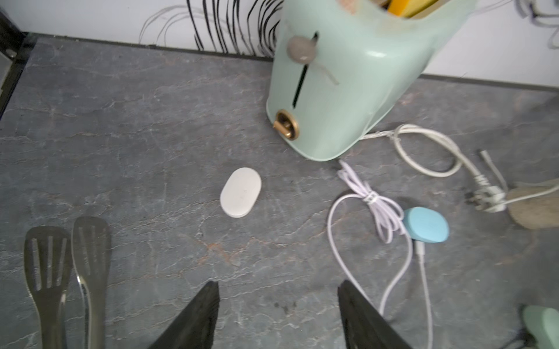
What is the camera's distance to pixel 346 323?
3.29 inches

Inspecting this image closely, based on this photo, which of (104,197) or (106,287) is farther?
(104,197)

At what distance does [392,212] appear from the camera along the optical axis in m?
0.251

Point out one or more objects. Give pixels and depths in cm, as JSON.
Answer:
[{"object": "white case", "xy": [240, 192], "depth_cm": 23.6}, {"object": "toaster", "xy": [348, 90], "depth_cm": 17.1}]

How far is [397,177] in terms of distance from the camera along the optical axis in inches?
12.17

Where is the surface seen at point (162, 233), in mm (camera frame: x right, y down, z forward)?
(-137, 64, 232)

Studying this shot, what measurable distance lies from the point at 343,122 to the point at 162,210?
23.2 cm

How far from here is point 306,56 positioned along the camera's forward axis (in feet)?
0.508

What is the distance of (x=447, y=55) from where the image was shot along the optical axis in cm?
39.9

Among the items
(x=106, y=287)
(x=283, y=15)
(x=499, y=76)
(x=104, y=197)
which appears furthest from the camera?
(x=499, y=76)

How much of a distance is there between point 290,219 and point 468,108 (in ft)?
1.397

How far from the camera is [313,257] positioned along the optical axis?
25.0 cm

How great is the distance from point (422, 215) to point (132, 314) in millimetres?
364

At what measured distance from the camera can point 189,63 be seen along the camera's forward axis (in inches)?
12.46

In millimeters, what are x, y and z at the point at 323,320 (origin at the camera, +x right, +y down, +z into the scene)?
(53, 159, 228)

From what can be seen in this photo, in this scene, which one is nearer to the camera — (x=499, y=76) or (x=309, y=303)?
(x=309, y=303)

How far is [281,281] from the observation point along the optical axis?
23.5cm

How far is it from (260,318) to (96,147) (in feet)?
0.930
